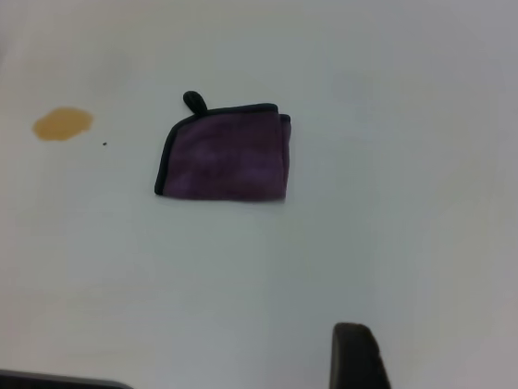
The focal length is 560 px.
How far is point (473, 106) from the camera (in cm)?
63.2
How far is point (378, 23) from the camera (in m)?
0.703
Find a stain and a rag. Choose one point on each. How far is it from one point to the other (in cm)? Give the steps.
Stain: at (62, 123), depth ≈ 61.0 cm
Rag: at (225, 154), depth ≈ 57.5 cm
Offset in the image plane ≈ 18.0 cm
Depth offset = 61.0 - 57.5 = 3.5 cm
Straight-line distance = sqrt(offset in the image plane^2 + depth offset^2) = sqrt(18.0^2 + 3.5^2) = 18.3 cm
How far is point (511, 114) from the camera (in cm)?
62.6
